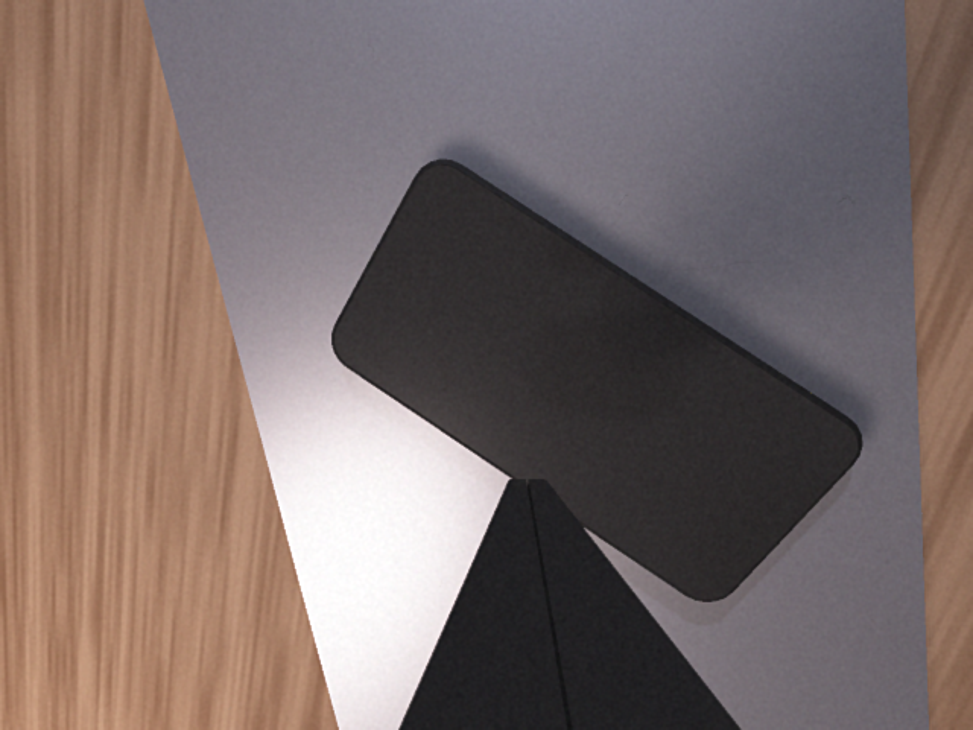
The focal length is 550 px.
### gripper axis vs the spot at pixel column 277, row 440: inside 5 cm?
No.

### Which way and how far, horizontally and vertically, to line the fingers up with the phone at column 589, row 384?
Translate 2.1 cm to the right and 1.2 cm up.

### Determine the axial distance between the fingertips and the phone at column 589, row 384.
Still 3.9 cm.

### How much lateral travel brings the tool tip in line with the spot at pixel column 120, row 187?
Probably 13.6 cm to the left.

